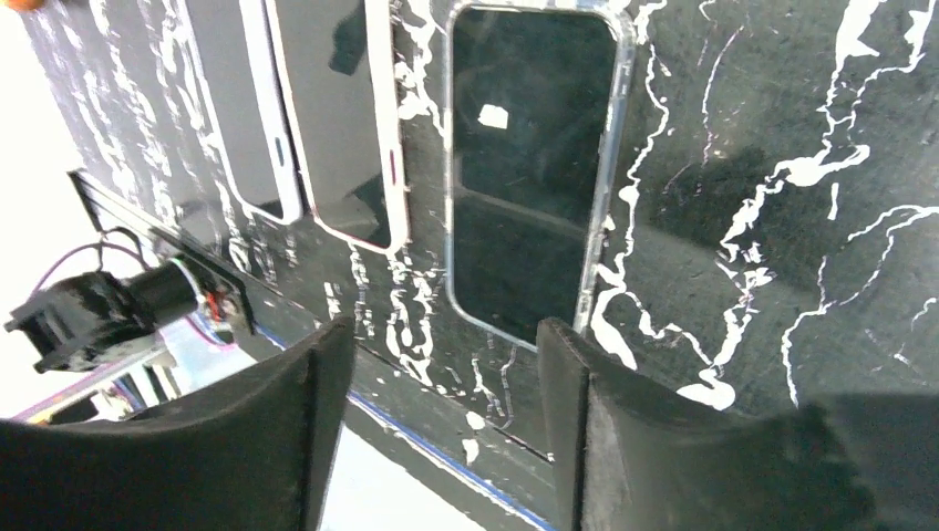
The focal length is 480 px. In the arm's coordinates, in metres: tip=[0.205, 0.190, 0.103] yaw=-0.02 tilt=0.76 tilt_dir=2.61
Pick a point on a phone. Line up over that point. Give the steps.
Phone: pixel (539, 61)
Going straight down, the gripper lands at: (445, 327)
Gap right in the picture ≈ -0.020 m (measured parallel to the ground, though from here the point appears right of the landing spot)
Gap up in the picture ≈ 0.068 m
Picture right, in the arm's axes = (cos(yaw), sin(yaw)) = (cos(-0.02), sin(-0.02)) = (1.000, -0.020)
Picture up, in the arm's axes = (-sin(yaw), cos(yaw)) = (0.020, 1.000)
Move = gap right × picture right + gap up × picture up = -0.020 × (1.000, -0.020) + 0.068 × (0.020, 1.000) = (-0.019, 0.068) m
New position = tip + move = (0.205, 0.190) + (-0.019, 0.068) = (0.186, 0.258) m
Length of the move = √((-0.019)² + 0.068²) = 0.071 m
Lined up to begin with (within 0.02 m)? 0.071 ≥ 0.02, so no
